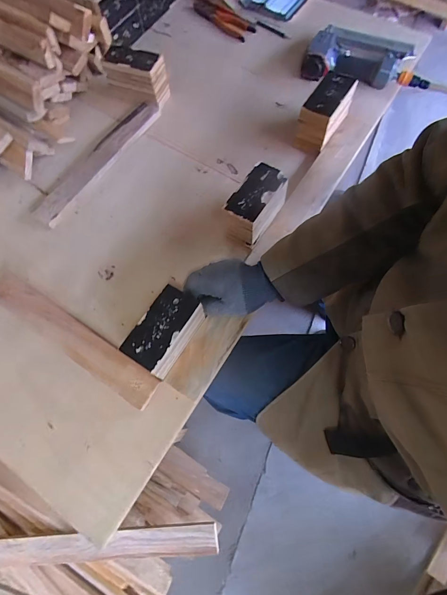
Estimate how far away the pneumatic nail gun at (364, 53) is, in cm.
70.0
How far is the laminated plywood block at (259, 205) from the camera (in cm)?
56.2
